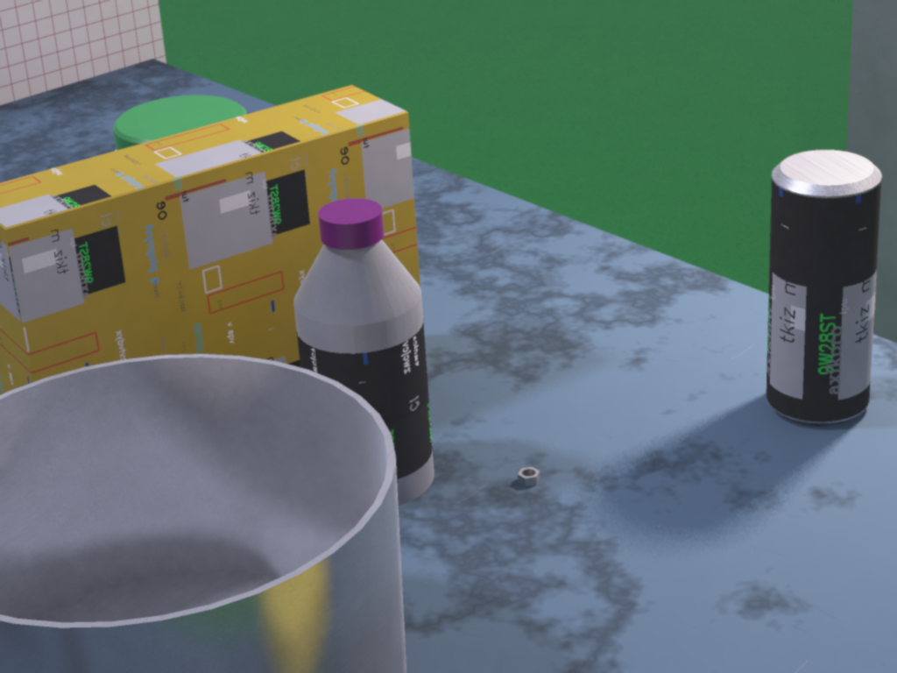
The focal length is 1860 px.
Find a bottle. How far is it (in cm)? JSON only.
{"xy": [370, 332], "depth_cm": 86.3}
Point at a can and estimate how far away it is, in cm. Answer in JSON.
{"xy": [822, 286], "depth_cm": 91.3}
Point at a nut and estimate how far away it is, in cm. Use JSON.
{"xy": [528, 477], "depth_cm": 91.6}
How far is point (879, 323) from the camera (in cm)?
231.4
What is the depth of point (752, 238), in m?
2.77
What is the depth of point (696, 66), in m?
3.46
